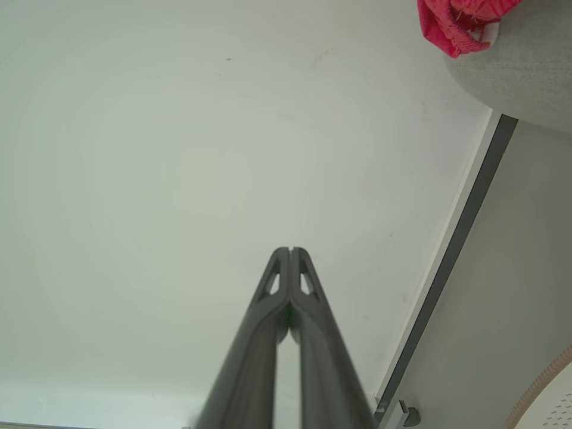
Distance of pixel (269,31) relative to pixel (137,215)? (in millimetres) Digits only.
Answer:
463
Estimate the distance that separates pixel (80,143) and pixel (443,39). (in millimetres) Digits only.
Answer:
648
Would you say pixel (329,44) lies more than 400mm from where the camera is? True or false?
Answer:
true
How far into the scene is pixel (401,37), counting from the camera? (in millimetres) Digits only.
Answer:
526
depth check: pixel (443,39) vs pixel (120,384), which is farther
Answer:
pixel (120,384)
